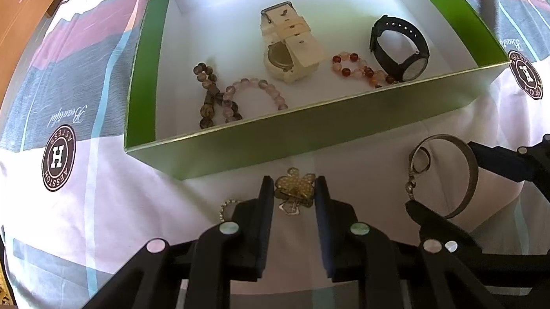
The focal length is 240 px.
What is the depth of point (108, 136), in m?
0.189
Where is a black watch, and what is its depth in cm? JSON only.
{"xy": [402, 49], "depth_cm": 22.2}
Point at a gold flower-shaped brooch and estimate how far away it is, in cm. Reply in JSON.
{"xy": [294, 184], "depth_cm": 12.1}
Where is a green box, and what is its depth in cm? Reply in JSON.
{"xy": [292, 143], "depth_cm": 15.4}
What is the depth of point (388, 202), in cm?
16.2
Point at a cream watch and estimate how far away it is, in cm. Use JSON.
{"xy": [288, 45], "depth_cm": 15.7}
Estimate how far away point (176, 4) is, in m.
0.232
